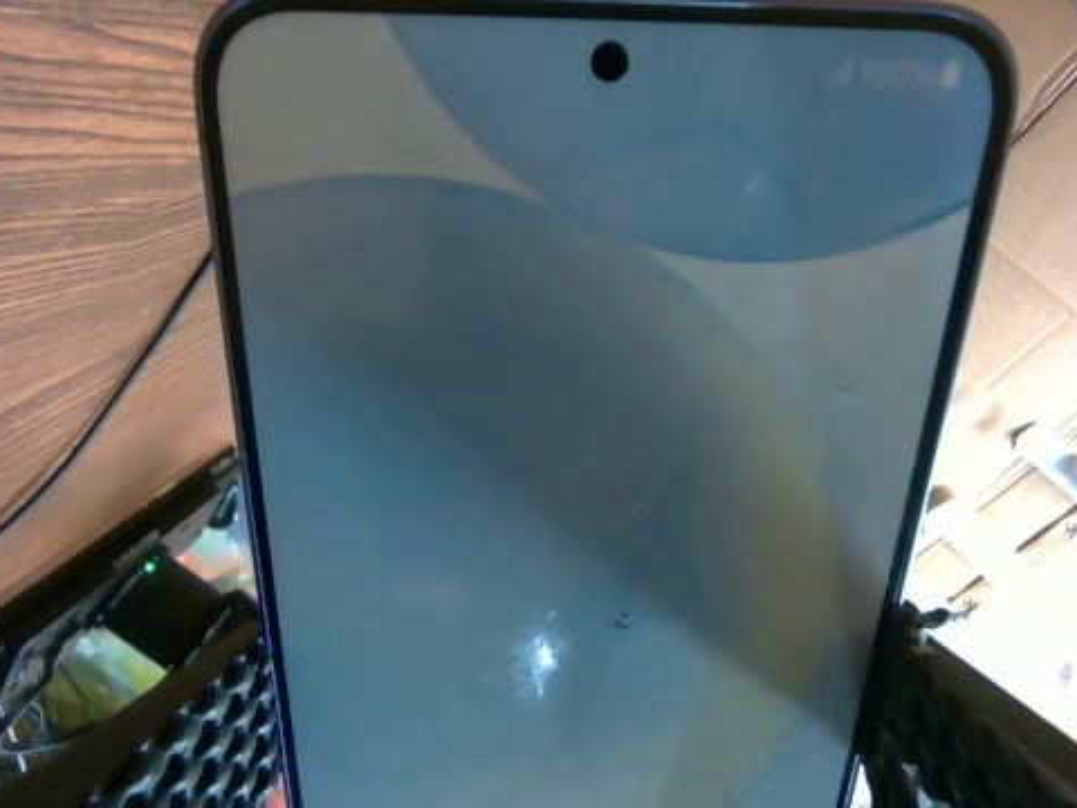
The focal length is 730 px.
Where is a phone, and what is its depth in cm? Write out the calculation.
Location: (588, 427)
Edge pixels: (234, 403), (945, 403)
Apparent span = 945 - 234 = 711 px
Physical span ~ 7.7 cm
Distance from the camera = focal length * physical span / apparent span = 730 * 7.7 / 711 = 7.9 cm
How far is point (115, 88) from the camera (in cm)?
24.1
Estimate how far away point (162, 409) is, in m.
0.451
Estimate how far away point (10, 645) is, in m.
0.424
